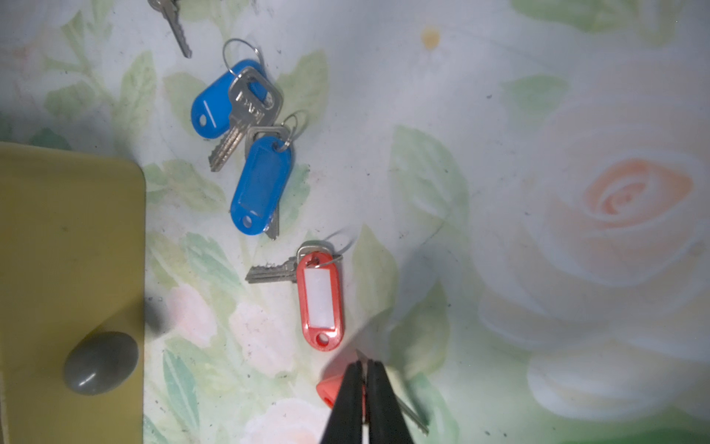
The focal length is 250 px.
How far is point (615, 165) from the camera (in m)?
0.092
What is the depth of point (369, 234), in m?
0.118
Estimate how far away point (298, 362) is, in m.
0.137
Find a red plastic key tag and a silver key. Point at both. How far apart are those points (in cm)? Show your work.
Red plastic key tag: at (316, 270), depth ~ 12.4 cm
Silver key: at (252, 113), depth ~ 12.3 cm
Gap in the image plane ~ 7.9 cm
Depth gap = 12.4 - 12.3 = 0.1 cm
Straight-line distance = sqrt(gap in the image plane**2 + depth gap**2) = sqrt(7.9**2 + 0.1**2) = 7.9 cm
